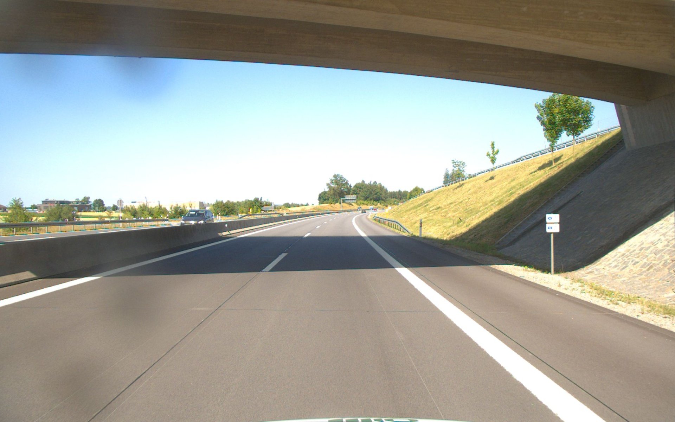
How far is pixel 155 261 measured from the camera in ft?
54.7

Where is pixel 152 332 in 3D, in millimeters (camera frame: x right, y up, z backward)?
(-2381, -1479, -7072)

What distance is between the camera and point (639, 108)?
1098 inches

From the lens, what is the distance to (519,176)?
220 ft

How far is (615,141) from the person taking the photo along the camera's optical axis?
109ft

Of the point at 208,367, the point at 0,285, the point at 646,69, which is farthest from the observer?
the point at 646,69

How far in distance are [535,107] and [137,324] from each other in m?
56.0

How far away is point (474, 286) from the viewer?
38.6 feet

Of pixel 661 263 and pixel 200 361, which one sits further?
pixel 661 263

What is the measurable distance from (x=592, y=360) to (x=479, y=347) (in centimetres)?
120

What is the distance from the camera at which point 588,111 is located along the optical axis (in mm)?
48488

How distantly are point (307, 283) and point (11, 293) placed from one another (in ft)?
17.9

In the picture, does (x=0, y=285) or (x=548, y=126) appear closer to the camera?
(x=0, y=285)

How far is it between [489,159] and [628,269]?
61.5 m

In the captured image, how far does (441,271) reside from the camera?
14.7 m

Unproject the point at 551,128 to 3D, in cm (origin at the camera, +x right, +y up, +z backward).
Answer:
(2113, 762, -5746)

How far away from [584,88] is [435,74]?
7.31 m

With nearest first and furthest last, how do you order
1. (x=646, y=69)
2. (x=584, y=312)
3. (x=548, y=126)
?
1. (x=584, y=312)
2. (x=646, y=69)
3. (x=548, y=126)

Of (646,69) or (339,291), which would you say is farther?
(646,69)

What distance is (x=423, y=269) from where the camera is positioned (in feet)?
49.8

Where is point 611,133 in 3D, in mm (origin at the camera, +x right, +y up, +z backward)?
(17528, 4582, -36989)

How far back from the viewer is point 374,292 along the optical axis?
10.7 m

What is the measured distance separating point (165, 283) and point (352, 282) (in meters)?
3.94
